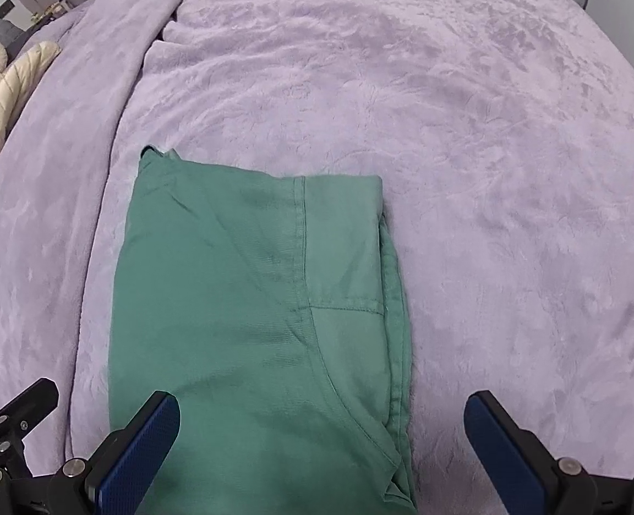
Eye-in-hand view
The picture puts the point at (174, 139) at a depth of 372 millimetres.
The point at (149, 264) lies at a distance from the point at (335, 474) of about 217 millimetres.
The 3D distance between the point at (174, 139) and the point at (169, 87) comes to 118 millimetres.
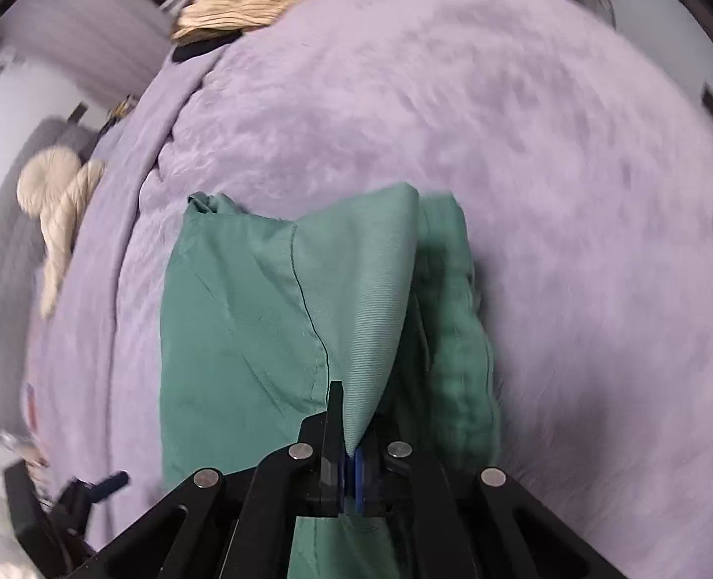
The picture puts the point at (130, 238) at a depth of 412 millimetres.
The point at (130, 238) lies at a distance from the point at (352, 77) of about 426 millimetres.
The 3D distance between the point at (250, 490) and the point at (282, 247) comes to 138 millimetres.
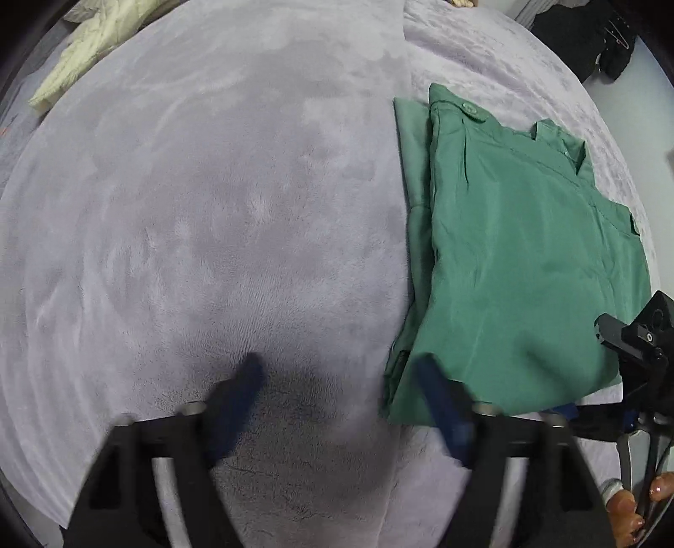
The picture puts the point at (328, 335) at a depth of 132 millimetres.
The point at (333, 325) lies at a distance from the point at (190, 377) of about 85 millimetres.
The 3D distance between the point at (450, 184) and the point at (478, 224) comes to 28 millimetres.
